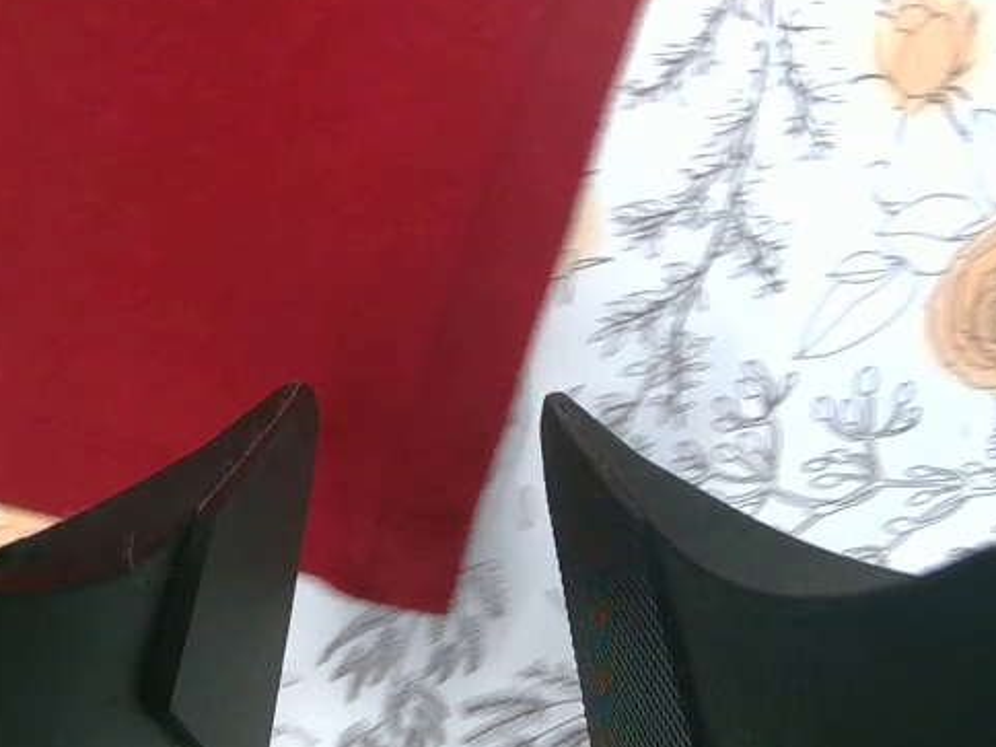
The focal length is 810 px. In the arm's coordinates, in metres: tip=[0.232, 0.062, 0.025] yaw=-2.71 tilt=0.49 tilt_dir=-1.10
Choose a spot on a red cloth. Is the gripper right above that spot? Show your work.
Red cloth: at (192, 110)
Where the gripper would land: (425, 373)
Error right in the picture ≈ -0.041 m
Error up in the picture ≈ 0.051 m
Picture right, in the arm's axes = (cos(yaw), sin(yaw)) = (cos(-2.71), sin(-2.71)) = (-0.908, -0.418)
Picture up, in the arm's axes = (-sin(yaw), cos(yaw)) = (0.418, -0.908)
Move = error right × picture right + error up × picture up = -0.041 × (-0.908, -0.418) + 0.051 × (0.418, -0.908) = (0.059, -0.029) m
New position = tip + move = (0.232, 0.062) + (0.059, -0.029) = (0.291, 0.033) m
Length of the move = √(0.059² + (-0.029)²) = 0.066 m
Lined up (within 0.02 m)? 0.066 ≥ 0.02, so no
